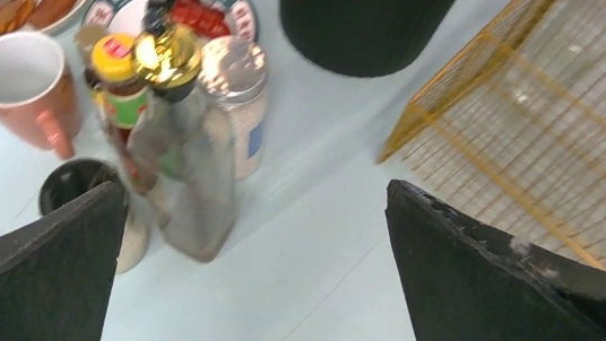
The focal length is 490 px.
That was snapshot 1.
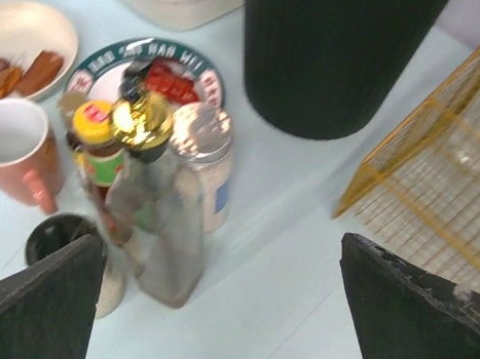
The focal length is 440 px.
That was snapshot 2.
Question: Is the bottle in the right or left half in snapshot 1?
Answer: Left

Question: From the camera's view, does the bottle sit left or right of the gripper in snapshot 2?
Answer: Left

